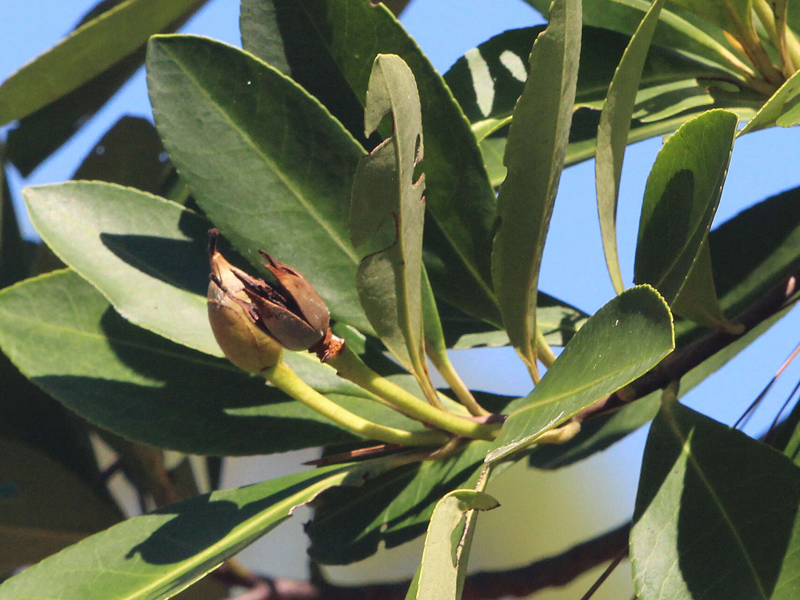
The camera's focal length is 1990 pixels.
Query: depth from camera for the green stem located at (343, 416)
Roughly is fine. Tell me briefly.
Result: From the viewpoint of this photo, the green stem located at (343, 416) is 13 inches away.
